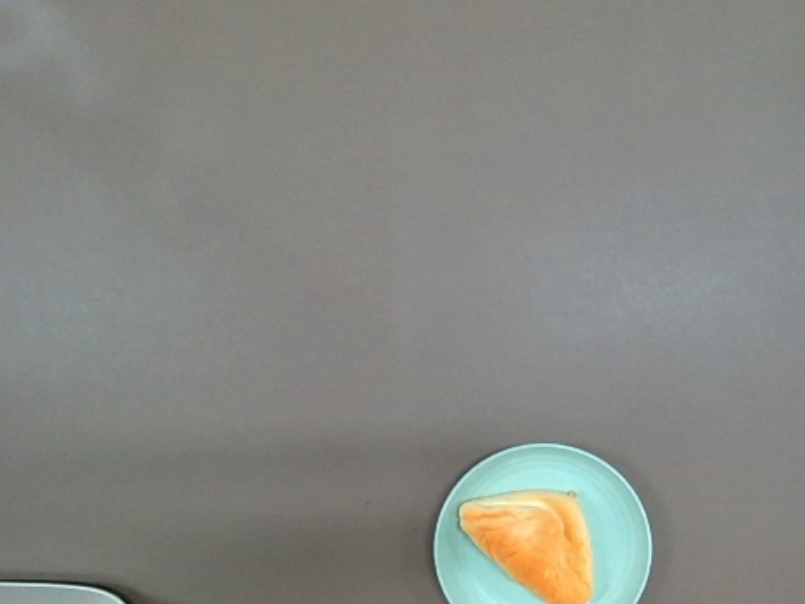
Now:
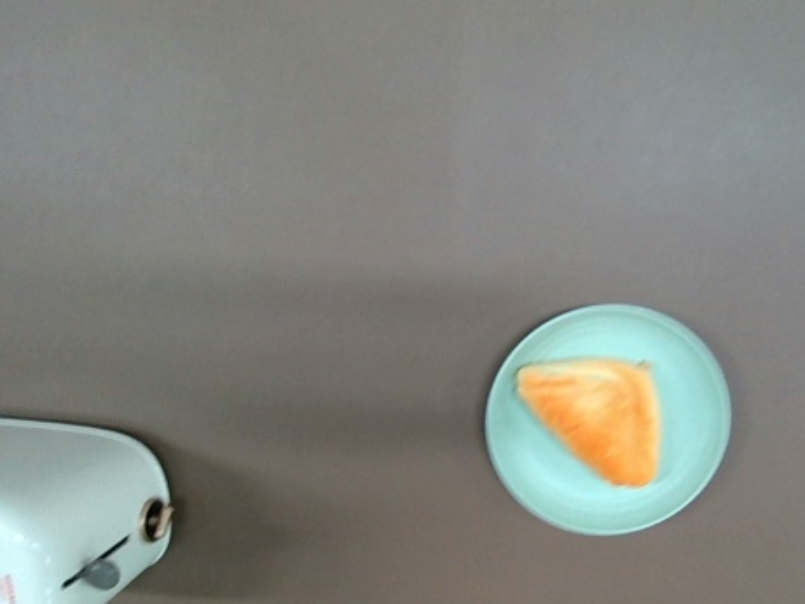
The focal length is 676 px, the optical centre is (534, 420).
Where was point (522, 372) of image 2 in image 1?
[463, 507]
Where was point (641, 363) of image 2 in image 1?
[568, 493]
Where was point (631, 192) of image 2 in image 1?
[545, 349]
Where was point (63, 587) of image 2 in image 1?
out of view
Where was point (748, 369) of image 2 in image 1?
[664, 491]
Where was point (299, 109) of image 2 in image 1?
[263, 299]
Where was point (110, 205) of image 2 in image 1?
[101, 386]
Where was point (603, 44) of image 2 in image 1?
[511, 235]
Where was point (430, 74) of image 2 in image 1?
[371, 266]
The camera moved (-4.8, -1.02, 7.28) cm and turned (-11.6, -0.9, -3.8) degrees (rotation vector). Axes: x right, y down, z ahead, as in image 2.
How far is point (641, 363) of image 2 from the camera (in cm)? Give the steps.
Match in image 1: (568, 493)
Lens distortion: small
Corrected for the turn = (568, 493) rotated by (11.6, 0.9, 3.8) degrees = (578, 358)
Disparity in x = 578 - 641 = -63 px
Pixels from centre = 578 - 534 = 44 px
Depth = (focal length · move right - pixels from centre · move ahead) / disparity = (676 · (-4.8) - 44 · 7.28) / (-63) = (-3244.8 - 320.32) / (-63) = -3565.12 / (-63) = 56.6 cm
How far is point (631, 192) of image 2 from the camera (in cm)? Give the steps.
Match in image 1: (545, 349)
Lens distortion: small
Corrected for the turn = (545, 349) rotated by (11.6, 0.9, 3.8) degrees = (566, 207)
Disparity in x = 566 - 631 = -65 px
Pixels from centre = 566 - 534 = 32 px
Depth = (focal length · move right - pixels from centre · move ahead) / disparity = (676 · (-4.8) - 32 · 7.28) / (-65) = (-3244.8 - 232.96) / (-65) = -3477.76 / (-65) = 53.5 cm
